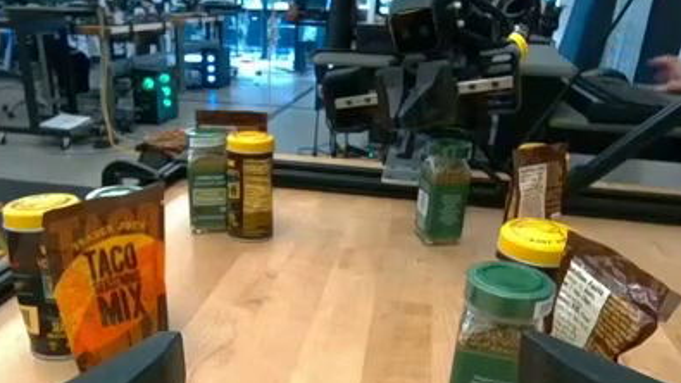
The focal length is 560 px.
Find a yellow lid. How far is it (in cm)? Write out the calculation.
Location: (530, 237)
Edge pixels: (501, 236), (564, 246)
Size in pixels = √((564 − 501)² + (246 − 236)²) = 64 px
Physical size ≈ 3.6 cm
Depth = focal length × physical size / size in pixels = 560 × 3.6 / 64 = 31.5 cm
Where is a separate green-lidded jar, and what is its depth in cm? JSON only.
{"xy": [511, 290], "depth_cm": 27.4}
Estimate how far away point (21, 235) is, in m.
0.35
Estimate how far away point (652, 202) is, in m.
0.70
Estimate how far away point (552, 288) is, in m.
0.28
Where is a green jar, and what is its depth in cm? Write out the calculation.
Location: (445, 173)
Edge pixels: (439, 243), (448, 140)
Size in pixels = √((448 − 439)² + (243 − 140)²) = 103 px
Physical size ≈ 10.8 cm
Depth = focal length × physical size / size in pixels = 560 × 10.8 / 103 = 58.7 cm
